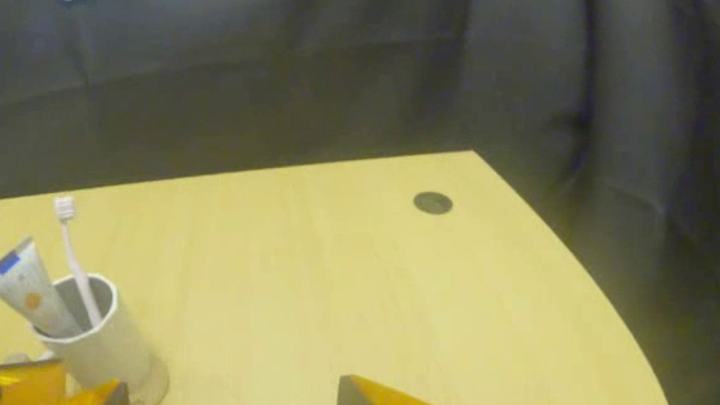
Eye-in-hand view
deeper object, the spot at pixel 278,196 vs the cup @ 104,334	The spot at pixel 278,196
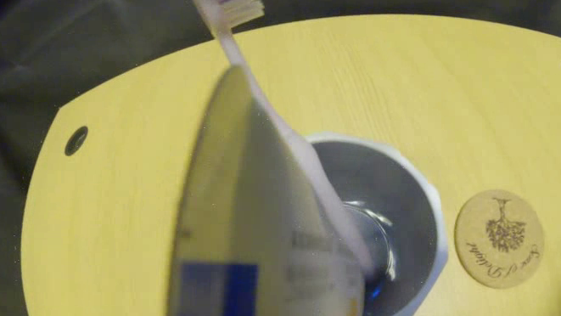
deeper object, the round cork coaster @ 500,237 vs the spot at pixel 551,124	The spot at pixel 551,124
